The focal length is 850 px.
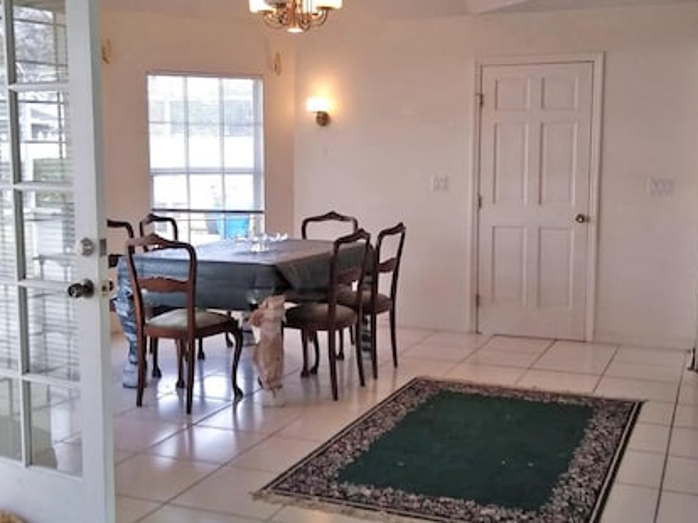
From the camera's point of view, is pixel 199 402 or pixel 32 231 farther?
pixel 199 402

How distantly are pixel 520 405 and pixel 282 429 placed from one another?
1.30m

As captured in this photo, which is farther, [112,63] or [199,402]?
[112,63]

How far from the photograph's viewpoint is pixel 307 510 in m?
3.22

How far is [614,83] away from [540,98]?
52 centimetres

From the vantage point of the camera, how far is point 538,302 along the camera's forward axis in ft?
20.4

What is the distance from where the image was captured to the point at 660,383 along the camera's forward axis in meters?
5.00

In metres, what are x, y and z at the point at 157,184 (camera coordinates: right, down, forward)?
(-1.46, -0.59, 6.49)

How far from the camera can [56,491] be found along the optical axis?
2886 millimetres

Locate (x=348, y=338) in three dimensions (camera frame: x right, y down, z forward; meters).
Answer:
(0.00, 0.57, 6.27)

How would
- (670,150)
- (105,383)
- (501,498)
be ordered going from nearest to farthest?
(105,383) < (501,498) < (670,150)

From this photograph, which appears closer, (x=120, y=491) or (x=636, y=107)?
(x=120, y=491)

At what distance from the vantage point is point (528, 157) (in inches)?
241

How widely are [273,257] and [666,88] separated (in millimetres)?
2966

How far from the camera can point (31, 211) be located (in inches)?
112

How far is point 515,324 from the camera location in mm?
6317

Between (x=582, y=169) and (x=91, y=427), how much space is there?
4.24 m

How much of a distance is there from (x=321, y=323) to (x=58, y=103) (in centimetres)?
235

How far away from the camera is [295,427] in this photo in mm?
4214

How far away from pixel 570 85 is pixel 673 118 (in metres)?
0.74

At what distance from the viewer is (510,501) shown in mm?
3285

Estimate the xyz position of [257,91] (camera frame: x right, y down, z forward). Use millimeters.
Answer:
(-732, -1353, 6772)

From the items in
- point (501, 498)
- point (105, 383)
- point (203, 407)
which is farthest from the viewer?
point (203, 407)
